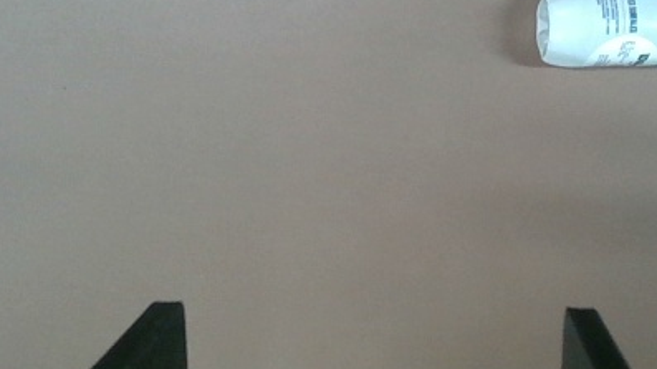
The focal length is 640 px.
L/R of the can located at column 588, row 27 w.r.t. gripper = Right
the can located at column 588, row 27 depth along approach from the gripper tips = 15.9 in
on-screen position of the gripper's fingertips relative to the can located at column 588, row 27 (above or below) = Below
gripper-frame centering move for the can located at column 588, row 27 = 6.3 in right / 3.6 in up
